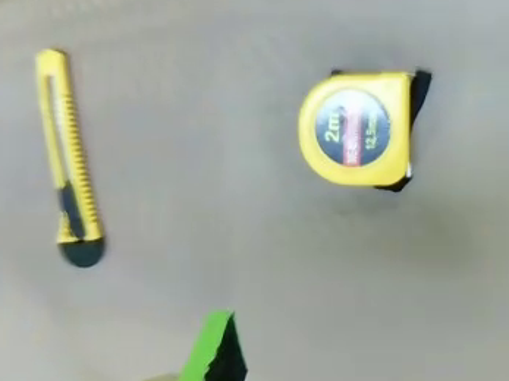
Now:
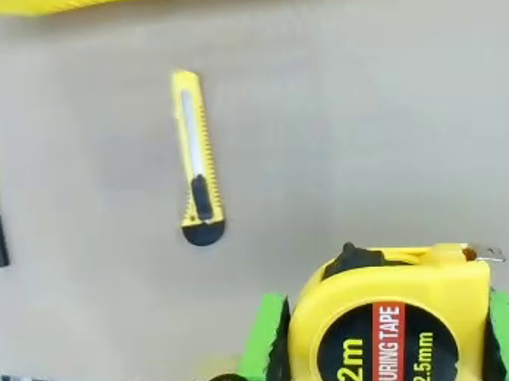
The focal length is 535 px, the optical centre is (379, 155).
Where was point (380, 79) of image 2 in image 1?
[287, 49]
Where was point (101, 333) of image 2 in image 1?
[7, 349]
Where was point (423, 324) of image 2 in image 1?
moved
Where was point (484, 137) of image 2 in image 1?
[445, 134]
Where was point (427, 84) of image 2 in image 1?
[356, 54]
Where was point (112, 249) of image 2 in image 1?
[3, 261]
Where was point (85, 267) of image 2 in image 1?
out of view
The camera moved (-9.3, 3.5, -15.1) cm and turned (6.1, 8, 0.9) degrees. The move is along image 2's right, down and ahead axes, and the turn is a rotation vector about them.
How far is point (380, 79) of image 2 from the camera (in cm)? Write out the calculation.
Match in image 1: (287, 49)
Lens distortion: small
With the camera's turn undone = (287, 49) rotated by (-6.1, -8, -0.9) degrees = (208, 107)
Shift in x = 208 - 380 = -172 px
Pixels from centre = 208 - 379 = -171 px
Depth = (focal length * move right - pixels from centre * move ahead) / shift = (535 * (-9.3) - (-171) * (-15.1)) / (-172) = (-4975.5 - 2582.1) / (-172) = -7557.6 / (-172) = 43.9 cm
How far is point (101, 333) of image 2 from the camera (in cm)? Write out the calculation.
Match in image 1: (7, 349)
Lens distortion: too large to triangulate
Depth by eye ≈ 43.4 cm
